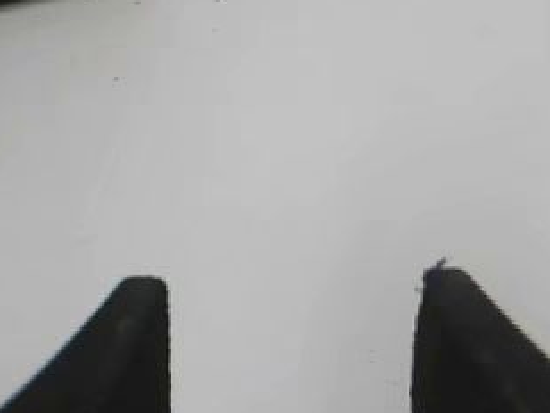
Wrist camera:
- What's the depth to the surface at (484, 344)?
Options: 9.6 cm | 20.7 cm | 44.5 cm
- 9.6 cm
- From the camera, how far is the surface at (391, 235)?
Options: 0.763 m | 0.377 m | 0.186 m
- 0.377 m
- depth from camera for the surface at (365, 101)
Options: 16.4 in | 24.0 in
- 16.4 in
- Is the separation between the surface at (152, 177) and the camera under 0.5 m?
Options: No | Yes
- Yes
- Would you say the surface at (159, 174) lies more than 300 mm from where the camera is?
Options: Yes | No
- Yes
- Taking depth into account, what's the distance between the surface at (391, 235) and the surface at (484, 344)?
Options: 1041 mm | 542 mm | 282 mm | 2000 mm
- 282 mm
